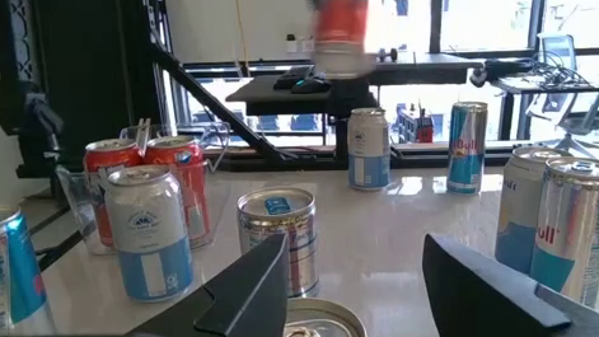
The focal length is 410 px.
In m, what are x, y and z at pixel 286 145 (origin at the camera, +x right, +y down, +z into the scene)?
(-0.024, -0.045, 0.836)

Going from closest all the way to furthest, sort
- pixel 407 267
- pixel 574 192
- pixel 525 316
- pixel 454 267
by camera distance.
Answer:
pixel 525 316 → pixel 454 267 → pixel 574 192 → pixel 407 267

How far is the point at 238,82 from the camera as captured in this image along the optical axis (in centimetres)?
339.6

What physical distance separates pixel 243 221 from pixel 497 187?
0.511 m

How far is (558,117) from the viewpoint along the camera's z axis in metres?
3.325

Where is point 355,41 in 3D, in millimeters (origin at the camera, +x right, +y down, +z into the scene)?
(58, -131, 427)

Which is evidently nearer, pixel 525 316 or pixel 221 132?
pixel 525 316

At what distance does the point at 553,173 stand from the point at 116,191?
36.5 cm

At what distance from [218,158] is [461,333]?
0.763m

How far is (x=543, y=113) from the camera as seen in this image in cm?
340.2

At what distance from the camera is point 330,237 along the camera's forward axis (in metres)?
0.511

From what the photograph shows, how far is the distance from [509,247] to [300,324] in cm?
30.9

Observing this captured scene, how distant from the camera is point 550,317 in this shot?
0.196ft

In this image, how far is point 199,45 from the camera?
11.033 ft

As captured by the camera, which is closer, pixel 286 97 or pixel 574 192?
pixel 574 192

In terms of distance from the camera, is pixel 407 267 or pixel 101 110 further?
pixel 101 110

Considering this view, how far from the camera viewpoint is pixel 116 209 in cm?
36.9

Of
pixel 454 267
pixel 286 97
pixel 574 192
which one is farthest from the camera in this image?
pixel 286 97

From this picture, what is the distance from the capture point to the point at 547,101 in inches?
132.48

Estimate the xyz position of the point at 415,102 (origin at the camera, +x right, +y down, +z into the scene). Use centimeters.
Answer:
(99.8, -56.7, 352.4)

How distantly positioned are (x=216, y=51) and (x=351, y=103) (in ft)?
9.389

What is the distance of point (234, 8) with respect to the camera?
3219mm

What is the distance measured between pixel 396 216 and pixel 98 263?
37.2 cm
